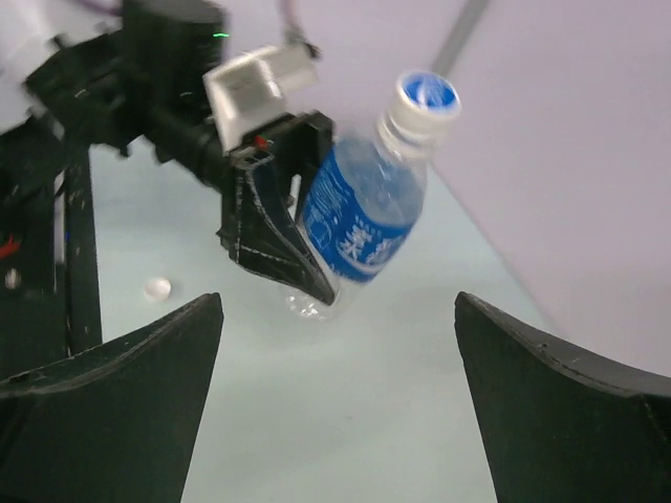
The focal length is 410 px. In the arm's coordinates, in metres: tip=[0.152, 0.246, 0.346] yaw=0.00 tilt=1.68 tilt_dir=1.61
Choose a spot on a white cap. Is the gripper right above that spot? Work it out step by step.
White cap: at (425, 104)
Where the gripper would land: below the image
Gap right in the image ≈ 0.021 m
Gap up in the image ≈ 0.073 m
Image right, in the arm's axes = (cos(yaw), sin(yaw)) = (cos(0.00), sin(0.00)) = (1.000, 0.000)
Image up, in the arm's axes = (-sin(yaw), cos(yaw)) = (0.000, 1.000)
Move = gap right × image right + gap up × image up = 0.021 × (1.000, 0.000) + 0.073 × (0.000, 1.000) = (0.021, 0.073) m
Goal = tip + move = (0.152, 0.246) + (0.021, 0.073) = (0.173, 0.319) m
Length of the move = √(0.021² + 0.073²) = 0.076 m
Lined up (within 0.02 m)? 0.076 ≥ 0.02, so no
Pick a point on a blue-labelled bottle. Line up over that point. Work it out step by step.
Blue-labelled bottle: at (364, 201)
Where the gripper would land: below the image
Gap right in the image ≈ 0.018 m
Gap up in the image ≈ 0.076 m
Image right, in the arm's axes = (cos(yaw), sin(yaw)) = (cos(0.00), sin(0.00)) = (1.000, 0.000)
Image up, in the arm's axes = (-sin(yaw), cos(yaw)) = (0.000, 1.000)
Move = gap right × image right + gap up × image up = 0.018 × (1.000, 0.000) + 0.076 × (0.000, 1.000) = (0.018, 0.076) m
Goal = tip + move = (0.152, 0.246) + (0.018, 0.076) = (0.170, 0.322) m
Length of the move = √(0.018² + 0.076²) = 0.078 m
Lined up to begin with (within 0.02 m)? 0.078 ≥ 0.02, so no
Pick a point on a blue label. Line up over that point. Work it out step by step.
Blue label: at (354, 245)
Where the gripper would land: below the image
Gap right in the image ≈ 0.027 m
Gap up in the image ≈ 0.079 m
Image right, in the arm's axes = (cos(yaw), sin(yaw)) = (cos(0.00), sin(0.00)) = (1.000, 0.000)
Image up, in the arm's axes = (-sin(yaw), cos(yaw)) = (0.000, 1.000)
Move = gap right × image right + gap up × image up = 0.027 × (1.000, 0.000) + 0.079 × (0.000, 1.000) = (0.027, 0.079) m
Goal = tip + move = (0.152, 0.246) + (0.027, 0.079) = (0.179, 0.325) m
Length of the move = √(0.027² + 0.079²) = 0.083 m
Lined up to begin with (within 0.02 m)? 0.083 ≥ 0.02, so no
